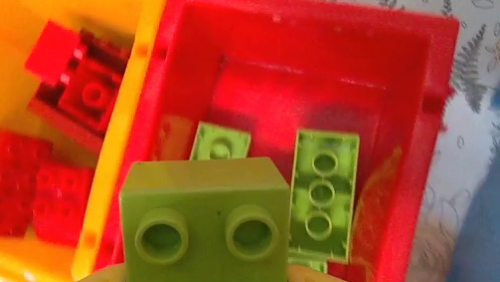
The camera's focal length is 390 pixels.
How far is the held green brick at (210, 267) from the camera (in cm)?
7.3
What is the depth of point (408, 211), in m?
0.141
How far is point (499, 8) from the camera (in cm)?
21.1
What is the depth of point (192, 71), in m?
0.197
